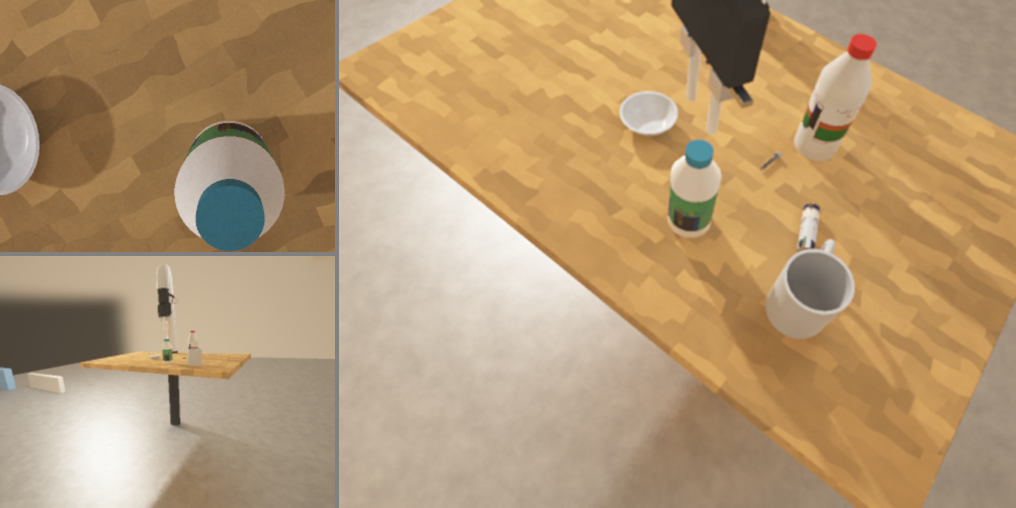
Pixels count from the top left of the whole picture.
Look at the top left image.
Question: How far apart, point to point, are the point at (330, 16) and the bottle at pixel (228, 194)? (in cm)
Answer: About 17.9 centimeters apart.

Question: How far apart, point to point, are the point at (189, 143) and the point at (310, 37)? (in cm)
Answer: About 11.5 centimeters apart.

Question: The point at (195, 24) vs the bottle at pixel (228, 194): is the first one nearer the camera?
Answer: No.

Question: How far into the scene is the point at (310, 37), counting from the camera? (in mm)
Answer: 306 millimeters, roughly.

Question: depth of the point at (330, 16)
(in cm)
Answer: It's roughly 30.2 centimeters from the lens.

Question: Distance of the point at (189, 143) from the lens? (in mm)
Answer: The depth is 326 millimeters.

